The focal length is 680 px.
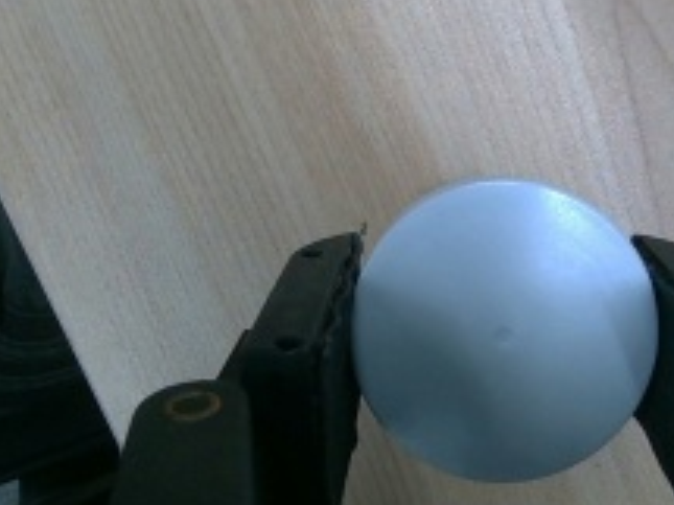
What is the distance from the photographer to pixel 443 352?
0.084 metres

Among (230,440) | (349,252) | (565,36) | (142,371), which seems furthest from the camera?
(142,371)

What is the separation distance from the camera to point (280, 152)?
0.144 meters

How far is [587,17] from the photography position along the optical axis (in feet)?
0.429

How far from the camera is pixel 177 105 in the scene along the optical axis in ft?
0.480

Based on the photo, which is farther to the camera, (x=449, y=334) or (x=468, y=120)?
(x=468, y=120)

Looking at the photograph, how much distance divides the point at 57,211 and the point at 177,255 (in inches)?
1.05

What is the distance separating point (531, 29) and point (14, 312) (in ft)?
0.723

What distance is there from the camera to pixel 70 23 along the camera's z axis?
0.148 meters

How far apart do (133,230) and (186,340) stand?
1.01 inches

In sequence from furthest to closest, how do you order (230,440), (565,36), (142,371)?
(142,371) → (565,36) → (230,440)

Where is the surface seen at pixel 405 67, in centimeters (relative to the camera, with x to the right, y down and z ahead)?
(1.4, -3.8, 13.8)

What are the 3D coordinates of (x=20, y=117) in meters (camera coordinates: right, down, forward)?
(-0.065, -0.028, 0.152)

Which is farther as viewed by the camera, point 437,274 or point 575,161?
point 575,161

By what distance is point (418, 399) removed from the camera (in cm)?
8.5

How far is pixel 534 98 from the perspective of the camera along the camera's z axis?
0.134 metres

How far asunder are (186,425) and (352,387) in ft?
0.087

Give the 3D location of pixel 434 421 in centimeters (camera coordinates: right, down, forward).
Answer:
(1.2, 2.1, 8.5)

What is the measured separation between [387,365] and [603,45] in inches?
3.38

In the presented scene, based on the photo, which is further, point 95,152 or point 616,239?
point 95,152

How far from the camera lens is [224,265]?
148 millimetres

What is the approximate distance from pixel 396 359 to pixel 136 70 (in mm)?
93

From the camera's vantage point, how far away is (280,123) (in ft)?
0.469
